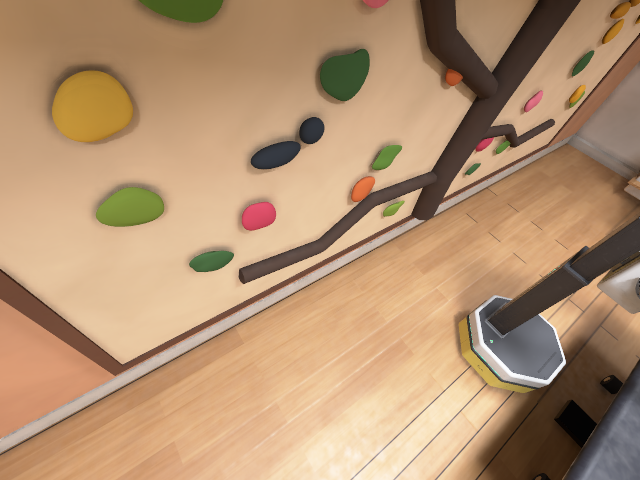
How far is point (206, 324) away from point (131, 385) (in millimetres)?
623

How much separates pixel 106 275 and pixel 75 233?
0.672ft

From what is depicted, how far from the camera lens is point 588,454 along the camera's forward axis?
3.535 feet

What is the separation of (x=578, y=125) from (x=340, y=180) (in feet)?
13.180

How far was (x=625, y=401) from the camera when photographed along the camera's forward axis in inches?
47.38

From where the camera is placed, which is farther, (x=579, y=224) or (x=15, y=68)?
(x=579, y=224)

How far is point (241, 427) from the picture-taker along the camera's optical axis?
64.58 inches

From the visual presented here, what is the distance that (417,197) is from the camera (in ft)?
6.624

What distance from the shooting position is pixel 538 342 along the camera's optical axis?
6.204 ft

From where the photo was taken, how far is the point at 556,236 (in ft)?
9.436

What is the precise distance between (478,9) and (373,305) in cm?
169.5

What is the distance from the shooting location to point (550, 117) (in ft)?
8.152

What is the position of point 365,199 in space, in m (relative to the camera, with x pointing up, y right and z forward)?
(0.208, 0.233, 1.579)

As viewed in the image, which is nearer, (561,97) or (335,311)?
(335,311)

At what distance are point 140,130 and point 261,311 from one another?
5.013 ft

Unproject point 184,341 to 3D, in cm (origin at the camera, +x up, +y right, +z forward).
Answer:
(-57.8, -77.1, 175.5)

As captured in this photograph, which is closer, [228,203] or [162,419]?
[228,203]

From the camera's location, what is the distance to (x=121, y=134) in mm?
689

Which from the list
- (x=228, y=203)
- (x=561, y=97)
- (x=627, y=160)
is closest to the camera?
(x=228, y=203)

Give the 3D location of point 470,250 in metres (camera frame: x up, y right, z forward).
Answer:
(-0.090, 1.283, 2.628)

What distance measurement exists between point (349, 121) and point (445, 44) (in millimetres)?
389

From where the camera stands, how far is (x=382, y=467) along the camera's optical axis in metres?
1.613

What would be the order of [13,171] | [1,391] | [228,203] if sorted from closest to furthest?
[13,171], [228,203], [1,391]
